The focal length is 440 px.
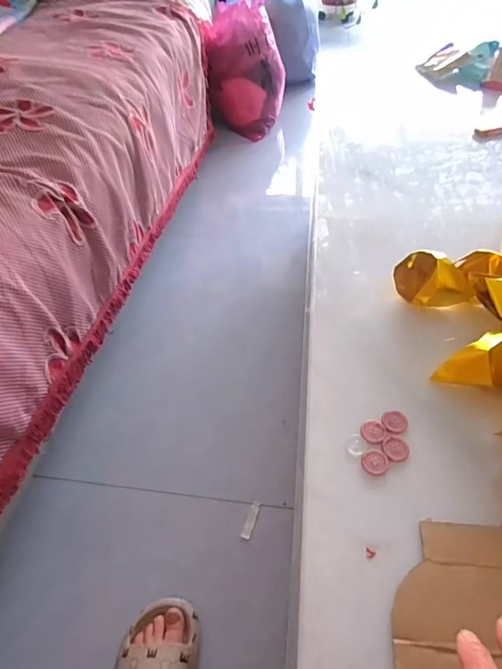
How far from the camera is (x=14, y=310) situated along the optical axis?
690 mm

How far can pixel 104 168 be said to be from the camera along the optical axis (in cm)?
92.1

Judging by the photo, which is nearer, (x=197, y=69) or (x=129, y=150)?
(x=129, y=150)

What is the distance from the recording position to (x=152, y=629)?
68.1 cm

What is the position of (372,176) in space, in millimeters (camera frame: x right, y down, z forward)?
(208, -271, 757)

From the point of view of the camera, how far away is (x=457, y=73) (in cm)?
103.6

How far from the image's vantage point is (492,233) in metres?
0.641

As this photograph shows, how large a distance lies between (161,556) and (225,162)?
139.1 cm

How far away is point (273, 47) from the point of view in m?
1.669

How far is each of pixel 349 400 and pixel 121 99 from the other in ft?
3.007

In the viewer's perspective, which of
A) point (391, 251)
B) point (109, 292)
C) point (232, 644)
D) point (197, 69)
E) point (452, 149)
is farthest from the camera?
point (197, 69)

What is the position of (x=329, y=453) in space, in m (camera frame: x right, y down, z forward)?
(0.076, 0.115, 0.430)

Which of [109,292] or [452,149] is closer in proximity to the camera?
[452,149]

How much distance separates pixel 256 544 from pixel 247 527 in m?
0.034

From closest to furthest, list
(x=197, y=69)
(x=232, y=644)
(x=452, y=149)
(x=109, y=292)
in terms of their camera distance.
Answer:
(x=232, y=644) < (x=452, y=149) < (x=109, y=292) < (x=197, y=69)

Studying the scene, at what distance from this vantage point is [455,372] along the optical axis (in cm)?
48.4

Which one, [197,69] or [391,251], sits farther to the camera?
[197,69]

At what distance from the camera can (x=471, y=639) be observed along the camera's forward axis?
0.268 meters

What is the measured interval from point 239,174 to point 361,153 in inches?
40.29

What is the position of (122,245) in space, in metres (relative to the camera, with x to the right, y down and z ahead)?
(-0.287, -0.199, 0.993)

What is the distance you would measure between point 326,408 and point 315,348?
0.078 metres

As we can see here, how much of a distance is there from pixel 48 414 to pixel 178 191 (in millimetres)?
841

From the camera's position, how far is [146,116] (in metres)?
1.087
